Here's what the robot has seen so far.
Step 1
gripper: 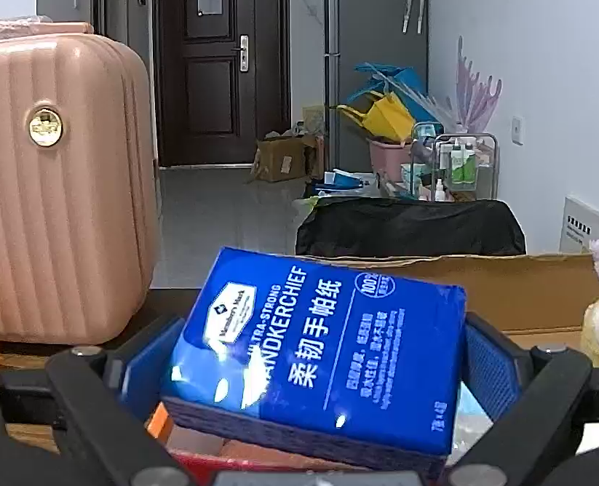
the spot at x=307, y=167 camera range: 4.2m
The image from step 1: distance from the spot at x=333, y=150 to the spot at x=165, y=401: 2.9m
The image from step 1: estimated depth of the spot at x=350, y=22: 2.7m
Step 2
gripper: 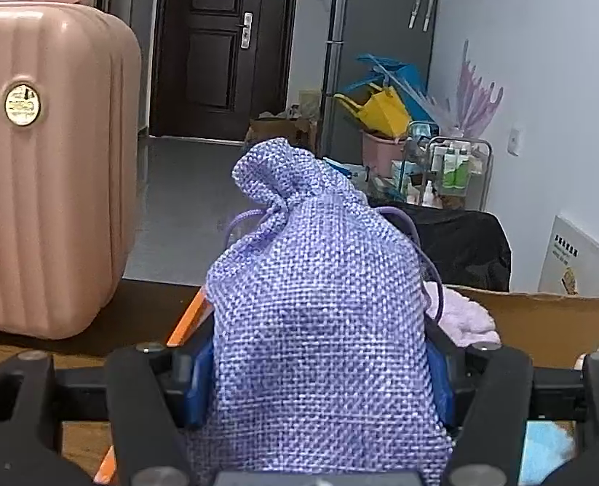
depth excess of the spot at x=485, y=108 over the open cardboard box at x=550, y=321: 1.6m
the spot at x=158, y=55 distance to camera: 4.3m
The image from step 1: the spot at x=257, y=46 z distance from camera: 4.4m
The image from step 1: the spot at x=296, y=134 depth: 4.3m
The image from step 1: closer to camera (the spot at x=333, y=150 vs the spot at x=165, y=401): the spot at x=165, y=401
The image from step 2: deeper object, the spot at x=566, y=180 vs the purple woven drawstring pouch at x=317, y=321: the spot at x=566, y=180
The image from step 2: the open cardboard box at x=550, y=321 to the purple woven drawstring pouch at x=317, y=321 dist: 0.3m
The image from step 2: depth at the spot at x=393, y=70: 2.5m
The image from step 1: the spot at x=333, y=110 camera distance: 2.9m
